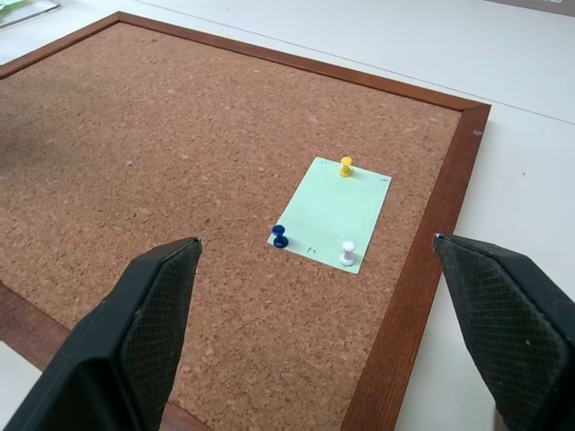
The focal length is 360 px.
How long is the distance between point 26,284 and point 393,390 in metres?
0.178

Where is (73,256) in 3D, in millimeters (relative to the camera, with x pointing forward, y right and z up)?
(183, -110, -21)

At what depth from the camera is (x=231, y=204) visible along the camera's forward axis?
20.6 cm

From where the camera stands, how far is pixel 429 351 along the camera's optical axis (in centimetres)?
15.8

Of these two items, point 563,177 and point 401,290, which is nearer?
point 401,290

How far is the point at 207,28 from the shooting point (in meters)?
0.388

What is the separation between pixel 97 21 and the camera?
0.371 metres

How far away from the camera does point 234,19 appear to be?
402 millimetres

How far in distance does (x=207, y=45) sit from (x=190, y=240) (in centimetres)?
29.8

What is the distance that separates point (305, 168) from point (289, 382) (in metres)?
0.129

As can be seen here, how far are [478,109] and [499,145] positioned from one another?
3.3 cm

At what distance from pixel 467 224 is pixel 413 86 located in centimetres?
13.7

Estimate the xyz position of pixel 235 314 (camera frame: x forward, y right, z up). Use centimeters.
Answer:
(16.2, -2.2, -4.5)

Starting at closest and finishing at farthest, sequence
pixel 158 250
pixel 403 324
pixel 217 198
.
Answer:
1. pixel 158 250
2. pixel 403 324
3. pixel 217 198

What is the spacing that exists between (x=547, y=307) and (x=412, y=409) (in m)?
0.102

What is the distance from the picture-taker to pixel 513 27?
1.266 ft

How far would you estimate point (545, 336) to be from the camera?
0.061 metres

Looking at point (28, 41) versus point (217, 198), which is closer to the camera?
point (217, 198)

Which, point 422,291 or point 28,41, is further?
point 28,41

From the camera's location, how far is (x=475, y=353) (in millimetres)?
83

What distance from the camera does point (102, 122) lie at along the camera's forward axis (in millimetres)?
258

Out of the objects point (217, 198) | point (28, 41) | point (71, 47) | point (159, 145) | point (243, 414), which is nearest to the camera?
point (243, 414)

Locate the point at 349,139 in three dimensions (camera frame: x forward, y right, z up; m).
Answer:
(0.245, 0.046, 0.053)
